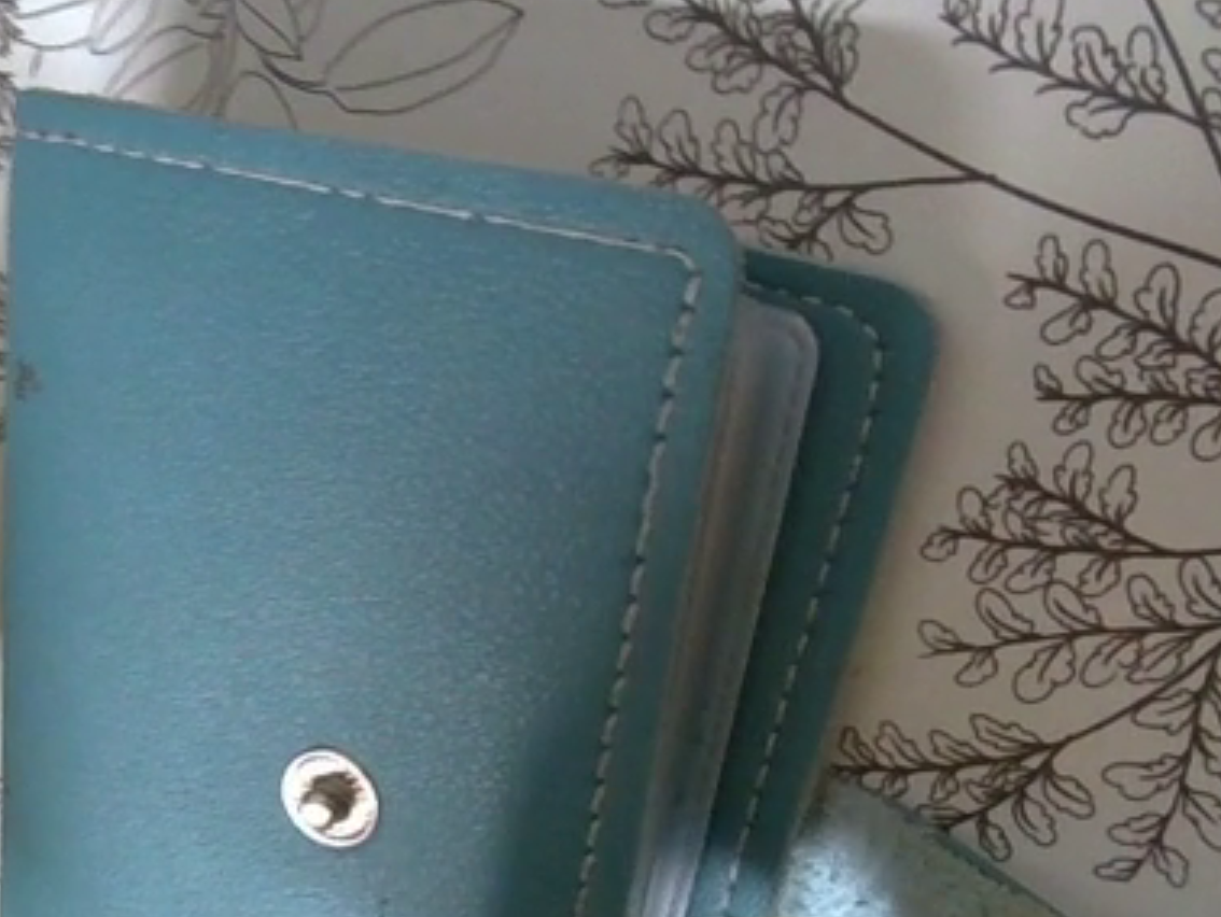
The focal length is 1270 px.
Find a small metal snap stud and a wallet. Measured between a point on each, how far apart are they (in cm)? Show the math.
Small metal snap stud: at (327, 795), depth ≈ 10.4 cm
Wallet: at (450, 489), depth ≈ 9.3 cm
Difference across the image ≈ 2.7 cm
Depth difference = 10.4 - 9.3 = 1.1 cm
Total distance = √(difference across the image² + depth difference²) = √(2.7² + 1.1²) = 2.9 cm
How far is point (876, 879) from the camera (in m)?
0.10
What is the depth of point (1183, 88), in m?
0.09
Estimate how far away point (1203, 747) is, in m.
0.09
